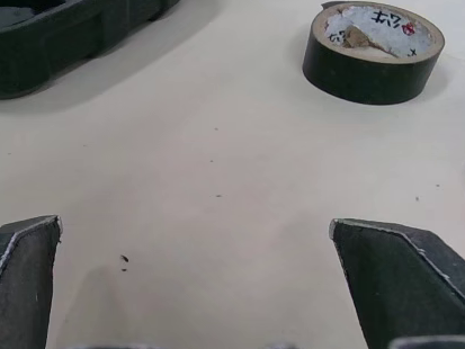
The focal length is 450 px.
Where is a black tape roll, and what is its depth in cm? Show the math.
Location: (369, 68)
Opposite edges: (310, 38), (431, 68)
Apparent size = √((431 - 310)² + (68 - 38)²) = 125 px
Real size ≈ 4.8 cm
Distance from the camera = focal length × real size / apparent size = 450 × 4.8 / 125 = 17.3 cm
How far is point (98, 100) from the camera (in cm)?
17.5
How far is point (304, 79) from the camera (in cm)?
18.7
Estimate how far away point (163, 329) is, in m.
0.110
